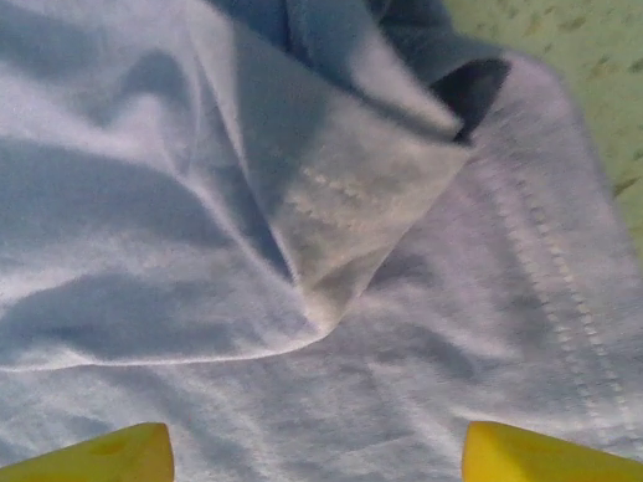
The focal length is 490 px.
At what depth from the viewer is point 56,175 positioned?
0.479ft

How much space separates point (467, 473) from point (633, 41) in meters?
0.10

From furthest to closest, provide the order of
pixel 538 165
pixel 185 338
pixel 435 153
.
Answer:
pixel 185 338 > pixel 538 165 > pixel 435 153

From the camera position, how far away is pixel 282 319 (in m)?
0.13

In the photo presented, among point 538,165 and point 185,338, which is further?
point 185,338

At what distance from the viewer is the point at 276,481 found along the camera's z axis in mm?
142

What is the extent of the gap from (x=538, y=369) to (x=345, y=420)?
0.05 meters

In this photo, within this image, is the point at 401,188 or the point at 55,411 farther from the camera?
the point at 55,411

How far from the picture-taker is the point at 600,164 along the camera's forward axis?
11.2 centimetres

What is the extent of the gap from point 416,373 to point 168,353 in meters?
0.07

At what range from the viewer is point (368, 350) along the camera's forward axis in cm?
13.0

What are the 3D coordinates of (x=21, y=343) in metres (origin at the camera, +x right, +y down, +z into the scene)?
(-0.100, 0.034, 0.158)

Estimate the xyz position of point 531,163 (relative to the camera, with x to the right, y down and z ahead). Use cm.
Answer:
(4.9, -1.8, 11.5)

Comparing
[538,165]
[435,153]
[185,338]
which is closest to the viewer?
[435,153]

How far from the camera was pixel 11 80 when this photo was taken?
145mm

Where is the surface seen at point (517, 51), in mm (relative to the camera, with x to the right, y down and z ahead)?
(44, -43, 113)

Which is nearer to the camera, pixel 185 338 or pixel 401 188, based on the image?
pixel 401 188

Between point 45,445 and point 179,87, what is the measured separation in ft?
0.42

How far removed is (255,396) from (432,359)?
5.2 centimetres

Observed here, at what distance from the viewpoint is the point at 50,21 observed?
0.14 metres

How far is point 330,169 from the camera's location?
8.8 centimetres

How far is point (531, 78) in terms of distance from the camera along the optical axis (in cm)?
11.2
